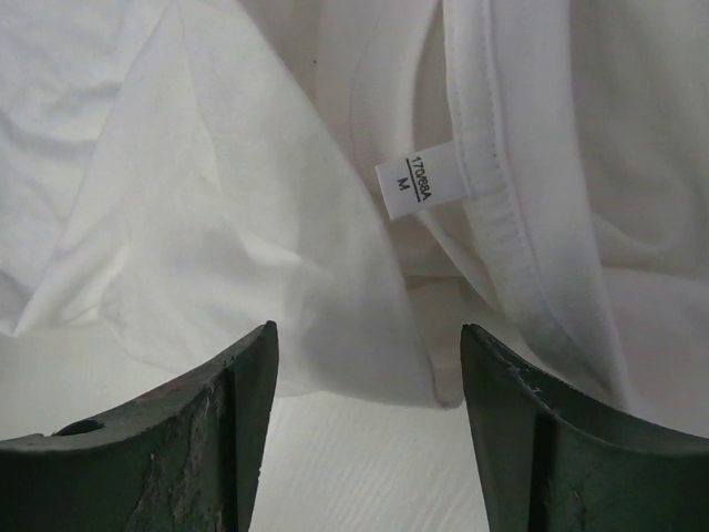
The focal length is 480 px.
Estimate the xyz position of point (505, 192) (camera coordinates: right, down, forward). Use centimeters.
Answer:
(3.4, -1.6, 10.5)

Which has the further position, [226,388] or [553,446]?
[226,388]

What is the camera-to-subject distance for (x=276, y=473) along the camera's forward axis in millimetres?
230

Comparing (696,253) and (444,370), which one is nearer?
(696,253)

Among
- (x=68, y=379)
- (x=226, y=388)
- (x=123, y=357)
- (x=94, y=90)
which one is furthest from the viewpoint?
(x=68, y=379)

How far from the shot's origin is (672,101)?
0.12 m

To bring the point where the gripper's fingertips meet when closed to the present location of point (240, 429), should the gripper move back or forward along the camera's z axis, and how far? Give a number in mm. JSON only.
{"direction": "back", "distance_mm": 42}

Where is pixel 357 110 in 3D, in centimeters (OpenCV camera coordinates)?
(0.1, -5.2, 16.1)

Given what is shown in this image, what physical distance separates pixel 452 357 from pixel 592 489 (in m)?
0.10

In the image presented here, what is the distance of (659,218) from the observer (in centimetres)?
12.6

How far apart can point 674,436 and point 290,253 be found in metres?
0.12

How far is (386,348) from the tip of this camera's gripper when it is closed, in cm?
0.7

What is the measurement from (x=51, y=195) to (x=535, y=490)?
286 millimetres

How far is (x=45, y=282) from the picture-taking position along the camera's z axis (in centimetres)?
27.3

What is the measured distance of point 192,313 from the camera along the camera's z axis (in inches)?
8.51

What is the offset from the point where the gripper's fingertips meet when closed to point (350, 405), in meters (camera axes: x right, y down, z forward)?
(-0.006, 0.036, 0.048)

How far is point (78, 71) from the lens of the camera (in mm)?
236

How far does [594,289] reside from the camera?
0.337 ft

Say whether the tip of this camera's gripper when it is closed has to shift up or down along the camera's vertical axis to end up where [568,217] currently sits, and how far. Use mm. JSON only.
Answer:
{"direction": "up", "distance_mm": 32}

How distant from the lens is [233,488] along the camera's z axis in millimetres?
102

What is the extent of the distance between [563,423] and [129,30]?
230 millimetres

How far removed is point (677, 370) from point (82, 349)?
30.2 centimetres

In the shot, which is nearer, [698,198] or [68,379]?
[698,198]

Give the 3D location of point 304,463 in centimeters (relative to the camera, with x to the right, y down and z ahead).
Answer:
(-2.3, 9.0, 21.8)

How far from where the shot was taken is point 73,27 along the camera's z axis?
23.1 centimetres

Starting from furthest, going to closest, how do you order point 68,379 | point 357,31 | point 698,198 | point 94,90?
point 68,379 > point 94,90 > point 357,31 > point 698,198

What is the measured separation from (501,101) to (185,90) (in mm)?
146
